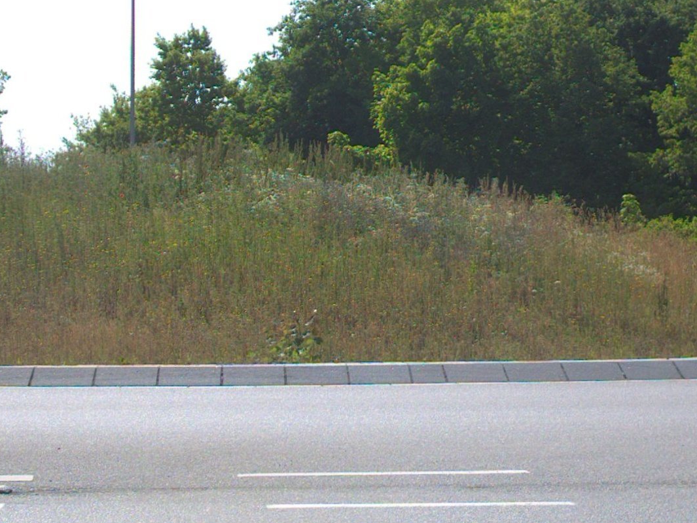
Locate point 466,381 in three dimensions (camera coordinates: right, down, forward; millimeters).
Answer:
(968, 976, 18412)

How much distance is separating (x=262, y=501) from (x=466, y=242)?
15.1 meters

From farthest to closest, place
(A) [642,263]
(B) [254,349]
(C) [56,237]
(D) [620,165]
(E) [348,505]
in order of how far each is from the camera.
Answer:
(D) [620,165] > (C) [56,237] > (A) [642,263] > (B) [254,349] > (E) [348,505]

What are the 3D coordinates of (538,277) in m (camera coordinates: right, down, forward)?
(2.15, 0.18, 25.44)

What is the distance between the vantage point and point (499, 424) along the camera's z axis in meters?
15.0

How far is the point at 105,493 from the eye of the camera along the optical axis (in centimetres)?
1141

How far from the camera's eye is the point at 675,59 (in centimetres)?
7217

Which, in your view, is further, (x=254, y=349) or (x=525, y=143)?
(x=525, y=143)

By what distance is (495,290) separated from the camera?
969 inches

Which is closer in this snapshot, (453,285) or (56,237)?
(453,285)

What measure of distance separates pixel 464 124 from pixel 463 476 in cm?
5800

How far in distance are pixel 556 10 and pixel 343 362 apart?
5361 centimetres

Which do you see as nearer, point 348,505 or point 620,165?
point 348,505

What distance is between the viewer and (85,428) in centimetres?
1466

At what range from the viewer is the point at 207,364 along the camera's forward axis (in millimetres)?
18932

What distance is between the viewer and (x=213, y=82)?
79.4 meters

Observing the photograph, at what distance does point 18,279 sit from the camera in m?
25.1

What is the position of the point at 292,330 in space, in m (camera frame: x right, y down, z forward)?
(-0.58, 0.72, 23.44)

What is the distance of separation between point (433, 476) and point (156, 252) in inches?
570

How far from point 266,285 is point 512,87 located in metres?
46.0

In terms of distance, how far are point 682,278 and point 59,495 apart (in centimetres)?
1515

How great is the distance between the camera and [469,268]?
2559 cm

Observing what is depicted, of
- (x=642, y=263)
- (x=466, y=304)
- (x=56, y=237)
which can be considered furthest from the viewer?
(x=56, y=237)
